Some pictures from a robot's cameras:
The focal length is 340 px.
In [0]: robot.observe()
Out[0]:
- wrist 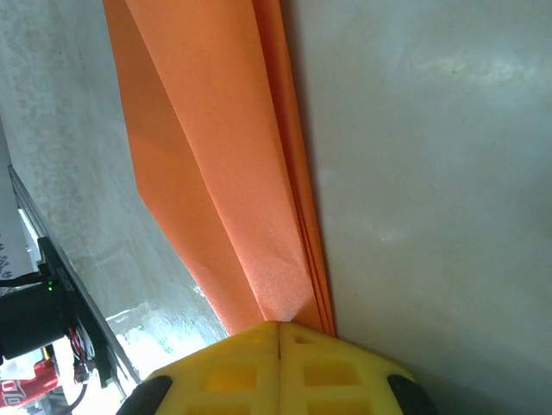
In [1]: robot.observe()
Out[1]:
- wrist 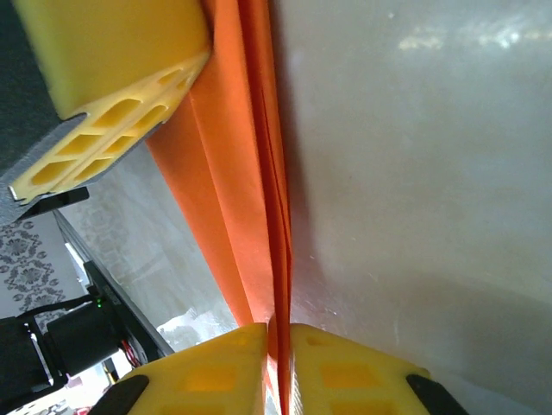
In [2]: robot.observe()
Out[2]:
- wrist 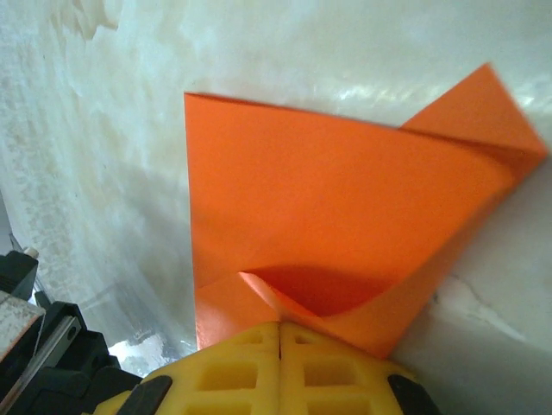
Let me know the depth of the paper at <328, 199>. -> Around 6.9 centimeters.
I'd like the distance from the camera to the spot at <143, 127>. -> About 12.6 centimeters from the camera.
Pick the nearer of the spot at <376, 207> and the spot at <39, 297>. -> The spot at <376, 207> is nearer the lens.
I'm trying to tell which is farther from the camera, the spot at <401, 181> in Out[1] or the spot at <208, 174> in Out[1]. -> Farther: the spot at <208, 174> in Out[1]
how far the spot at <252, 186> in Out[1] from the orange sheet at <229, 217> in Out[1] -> About 1.7 centimeters apart.
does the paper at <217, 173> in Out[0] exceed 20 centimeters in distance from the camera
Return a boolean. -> false
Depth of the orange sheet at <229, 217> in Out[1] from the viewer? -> It's roughly 9.8 centimeters from the lens.
